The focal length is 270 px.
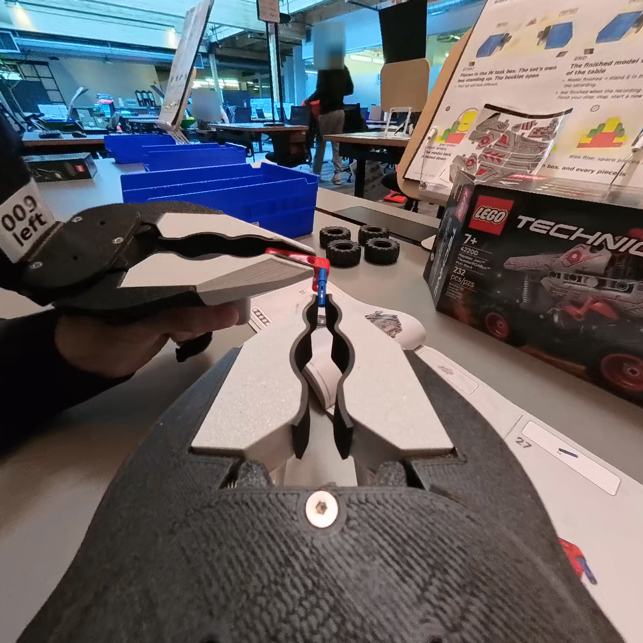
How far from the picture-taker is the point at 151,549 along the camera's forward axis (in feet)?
0.15

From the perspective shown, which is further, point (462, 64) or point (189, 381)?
point (462, 64)

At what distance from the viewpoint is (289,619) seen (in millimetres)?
38

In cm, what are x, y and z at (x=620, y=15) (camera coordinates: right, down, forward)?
(30.7, -31.5, 27.7)

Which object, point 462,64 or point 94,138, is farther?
point 94,138

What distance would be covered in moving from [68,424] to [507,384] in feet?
1.18

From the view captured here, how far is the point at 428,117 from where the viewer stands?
0.42m

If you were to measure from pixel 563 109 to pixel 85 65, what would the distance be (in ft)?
24.19

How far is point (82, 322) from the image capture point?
0.17 m

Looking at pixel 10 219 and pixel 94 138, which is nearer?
pixel 10 219

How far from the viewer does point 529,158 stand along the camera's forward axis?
1.050 feet

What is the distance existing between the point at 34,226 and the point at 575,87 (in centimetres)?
51.1

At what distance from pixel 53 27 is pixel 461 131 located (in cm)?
738.6

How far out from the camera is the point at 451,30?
4.98 m

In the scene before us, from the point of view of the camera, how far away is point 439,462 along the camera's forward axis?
0.06 metres

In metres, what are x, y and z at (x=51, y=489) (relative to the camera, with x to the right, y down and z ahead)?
(-0.170, 0.106, 0.170)

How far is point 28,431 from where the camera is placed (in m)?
0.19
